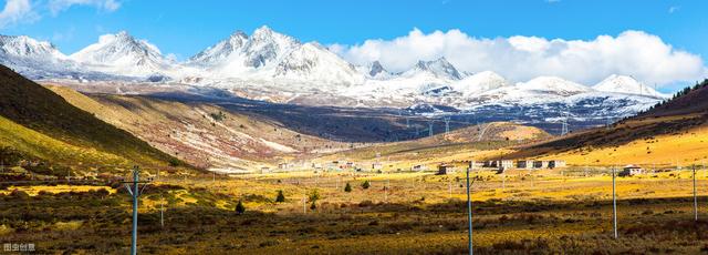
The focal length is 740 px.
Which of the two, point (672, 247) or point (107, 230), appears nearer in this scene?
point (672, 247)

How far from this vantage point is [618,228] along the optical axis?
201 ft

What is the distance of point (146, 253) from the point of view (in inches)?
2092

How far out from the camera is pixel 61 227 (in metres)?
74.4

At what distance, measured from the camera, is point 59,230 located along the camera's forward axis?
72.6m

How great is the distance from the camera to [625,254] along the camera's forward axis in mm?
45562

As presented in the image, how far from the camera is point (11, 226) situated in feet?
237

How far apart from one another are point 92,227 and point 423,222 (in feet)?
112

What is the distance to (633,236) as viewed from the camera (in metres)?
54.9

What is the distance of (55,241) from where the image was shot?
205 feet

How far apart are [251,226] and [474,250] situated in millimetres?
34087

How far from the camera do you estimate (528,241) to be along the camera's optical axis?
2120 inches

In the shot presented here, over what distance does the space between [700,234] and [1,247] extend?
169ft

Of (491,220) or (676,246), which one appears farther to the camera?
(491,220)

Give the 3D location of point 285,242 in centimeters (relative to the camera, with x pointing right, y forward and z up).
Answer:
(-562, 6109, -946)

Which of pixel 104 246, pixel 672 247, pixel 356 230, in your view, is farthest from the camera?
pixel 356 230

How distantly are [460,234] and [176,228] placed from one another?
29.2m

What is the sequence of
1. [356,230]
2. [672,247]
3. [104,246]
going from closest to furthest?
[672,247] → [104,246] → [356,230]

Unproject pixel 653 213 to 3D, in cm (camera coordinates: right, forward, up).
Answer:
(3194, 7894, -915)

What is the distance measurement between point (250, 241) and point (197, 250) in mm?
7286

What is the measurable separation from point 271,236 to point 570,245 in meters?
27.8

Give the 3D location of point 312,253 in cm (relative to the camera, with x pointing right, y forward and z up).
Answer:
(-292, 5209, -884)

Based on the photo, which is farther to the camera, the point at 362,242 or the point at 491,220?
the point at 491,220
